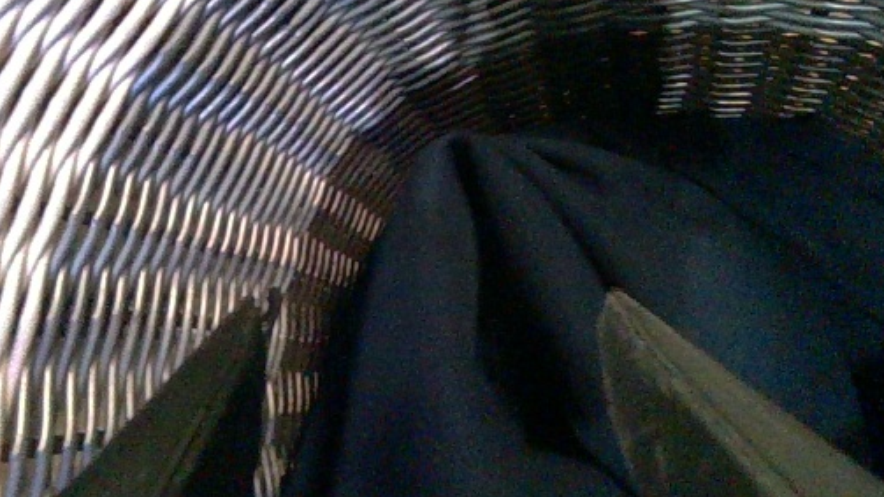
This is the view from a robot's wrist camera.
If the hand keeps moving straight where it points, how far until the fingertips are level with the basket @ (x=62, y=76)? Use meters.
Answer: 0.106
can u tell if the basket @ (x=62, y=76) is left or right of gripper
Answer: left
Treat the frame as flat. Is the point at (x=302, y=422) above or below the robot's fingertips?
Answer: below
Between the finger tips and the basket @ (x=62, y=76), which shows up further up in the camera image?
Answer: the basket @ (x=62, y=76)
